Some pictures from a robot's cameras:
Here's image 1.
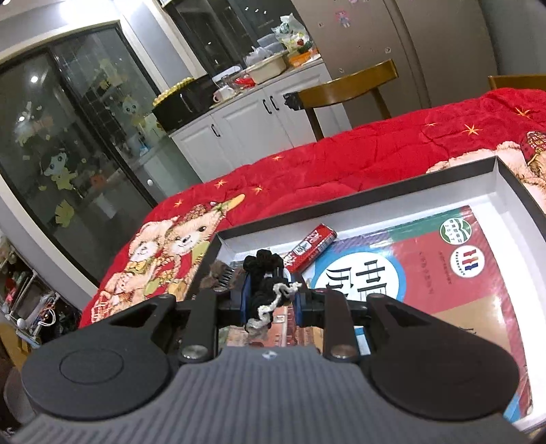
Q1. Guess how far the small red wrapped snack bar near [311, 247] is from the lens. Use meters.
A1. 0.234 m

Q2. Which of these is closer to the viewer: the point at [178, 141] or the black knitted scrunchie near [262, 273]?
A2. the black knitted scrunchie near [262, 273]

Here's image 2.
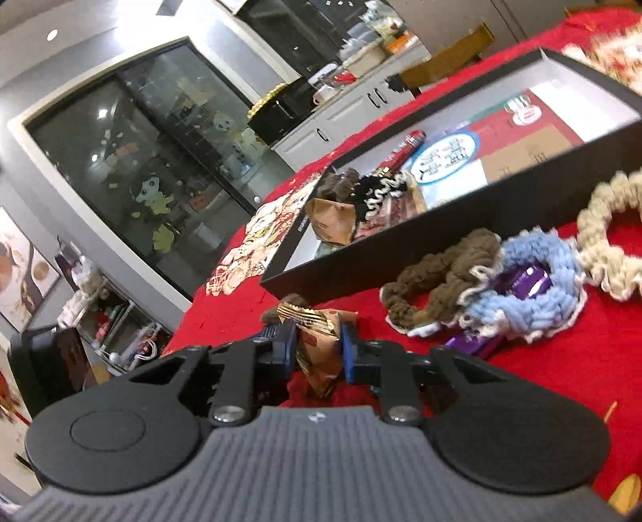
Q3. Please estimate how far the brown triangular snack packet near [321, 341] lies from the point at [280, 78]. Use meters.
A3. 2.480 m

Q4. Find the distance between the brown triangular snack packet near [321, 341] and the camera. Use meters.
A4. 0.125 m

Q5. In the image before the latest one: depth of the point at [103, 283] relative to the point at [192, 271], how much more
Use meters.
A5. 0.123 m

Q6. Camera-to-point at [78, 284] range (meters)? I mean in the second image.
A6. 1.151 m

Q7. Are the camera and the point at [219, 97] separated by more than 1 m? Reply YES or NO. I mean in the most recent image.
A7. YES

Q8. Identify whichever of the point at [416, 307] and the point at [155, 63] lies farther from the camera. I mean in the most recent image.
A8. the point at [155, 63]

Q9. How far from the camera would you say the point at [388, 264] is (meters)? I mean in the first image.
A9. 0.193 m

